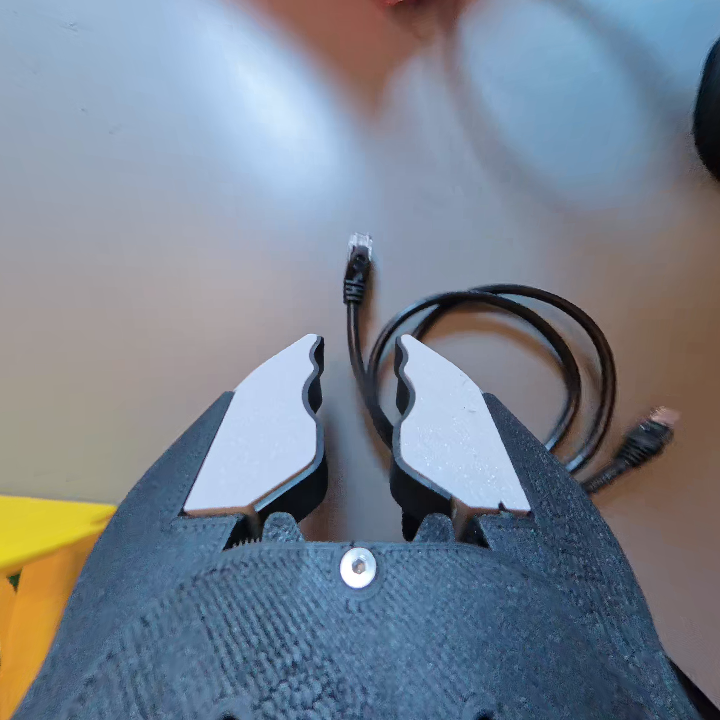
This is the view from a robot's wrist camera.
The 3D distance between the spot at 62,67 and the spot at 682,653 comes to 46.4 cm.
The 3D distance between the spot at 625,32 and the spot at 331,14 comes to 19.0 cm.
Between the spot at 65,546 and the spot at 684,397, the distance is 29.5 cm.
